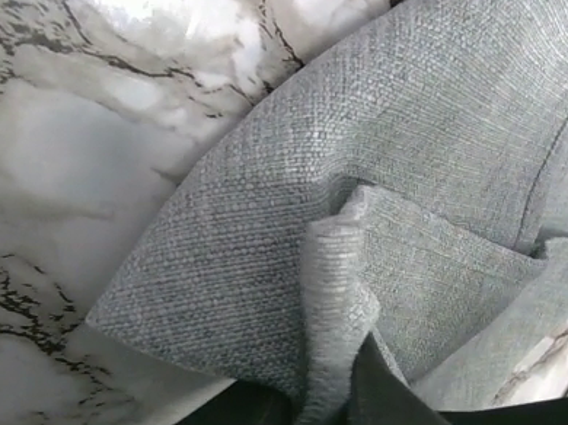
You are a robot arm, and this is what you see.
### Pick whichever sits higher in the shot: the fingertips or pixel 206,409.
the fingertips

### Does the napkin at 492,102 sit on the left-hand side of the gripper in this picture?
no

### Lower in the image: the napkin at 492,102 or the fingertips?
the fingertips

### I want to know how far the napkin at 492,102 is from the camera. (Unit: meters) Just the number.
0.152

